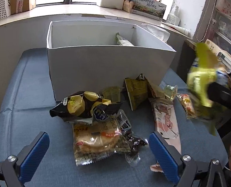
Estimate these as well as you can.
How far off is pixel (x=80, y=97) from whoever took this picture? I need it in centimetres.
About 16.8 centimetres.
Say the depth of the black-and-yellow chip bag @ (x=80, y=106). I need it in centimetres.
Depth: 16.2 centimetres.
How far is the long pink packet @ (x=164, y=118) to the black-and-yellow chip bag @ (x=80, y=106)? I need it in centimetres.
approx 17.3 centimetres
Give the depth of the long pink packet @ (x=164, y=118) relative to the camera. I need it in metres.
It's about 0.235 metres away.
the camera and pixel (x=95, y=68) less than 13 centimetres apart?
no
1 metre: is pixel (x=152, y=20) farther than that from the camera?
no
